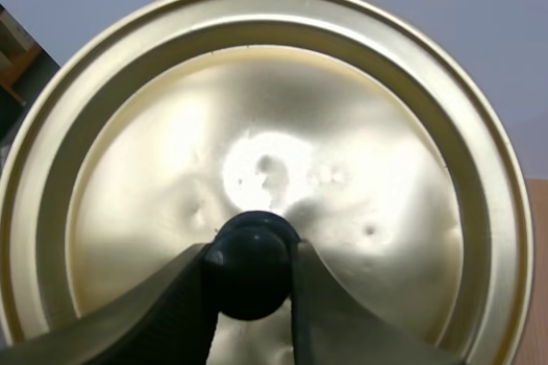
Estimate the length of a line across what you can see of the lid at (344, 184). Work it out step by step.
Physical size ≈ 18.6 cm
Edges: (13, 147), (528, 205)
Size in the image = √((528 − 13)² + (205 − 147)²) = 518 px
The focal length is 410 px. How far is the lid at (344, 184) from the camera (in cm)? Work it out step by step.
Depth = focal length × physical size ÷ size in the image = 410 × 18.6 ÷ 518 = 14.7 cm
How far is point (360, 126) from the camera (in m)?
0.160
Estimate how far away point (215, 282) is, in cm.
11.3
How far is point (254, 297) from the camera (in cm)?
11.2
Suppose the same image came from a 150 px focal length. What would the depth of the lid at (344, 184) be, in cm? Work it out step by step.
Depth = focal length × physical size ÷ size in the image = 150 × 18.6 ÷ 518 = 5.4 cm
